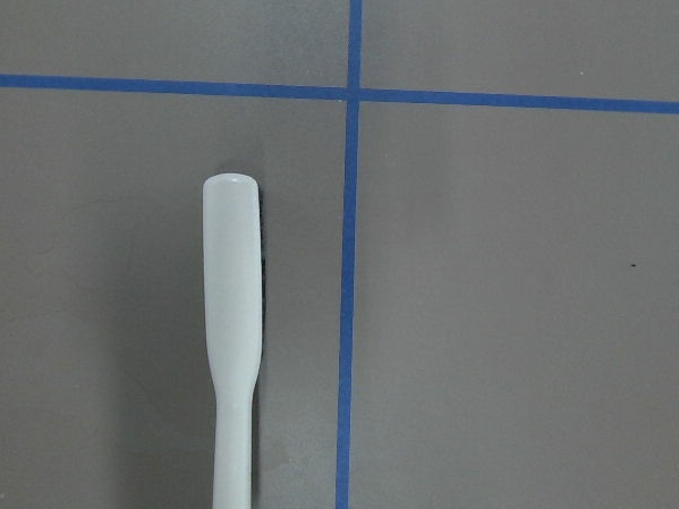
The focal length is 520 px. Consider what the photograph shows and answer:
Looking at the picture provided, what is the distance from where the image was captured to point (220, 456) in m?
0.34

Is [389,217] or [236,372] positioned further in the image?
[389,217]

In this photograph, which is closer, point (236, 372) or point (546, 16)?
point (236, 372)

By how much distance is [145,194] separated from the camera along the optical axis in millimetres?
409

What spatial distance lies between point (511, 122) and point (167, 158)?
0.28 m

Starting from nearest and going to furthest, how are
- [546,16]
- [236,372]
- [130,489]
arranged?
[236,372]
[130,489]
[546,16]

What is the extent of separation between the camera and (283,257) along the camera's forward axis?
41.2 centimetres

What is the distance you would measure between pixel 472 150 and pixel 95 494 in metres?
0.40

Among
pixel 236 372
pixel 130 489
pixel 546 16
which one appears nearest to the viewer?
pixel 236 372

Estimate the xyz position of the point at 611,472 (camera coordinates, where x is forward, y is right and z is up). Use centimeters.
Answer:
(41.5, 21.5, -17.2)

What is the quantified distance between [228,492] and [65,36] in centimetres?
36.3

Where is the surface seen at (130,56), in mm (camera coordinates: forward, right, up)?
(412, -164, 157)

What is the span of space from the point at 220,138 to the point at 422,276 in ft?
0.63

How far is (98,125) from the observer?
409 millimetres

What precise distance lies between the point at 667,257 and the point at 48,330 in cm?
49.3

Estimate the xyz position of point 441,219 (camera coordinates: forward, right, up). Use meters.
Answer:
(0.418, 0.081, 0.028)

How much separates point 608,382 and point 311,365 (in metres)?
0.24

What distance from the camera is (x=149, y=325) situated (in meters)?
0.41

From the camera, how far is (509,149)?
1.390 ft

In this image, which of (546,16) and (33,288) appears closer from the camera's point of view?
(33,288)

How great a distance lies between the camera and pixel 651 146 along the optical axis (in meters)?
0.43

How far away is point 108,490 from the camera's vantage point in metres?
0.40

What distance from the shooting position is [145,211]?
40.8 cm
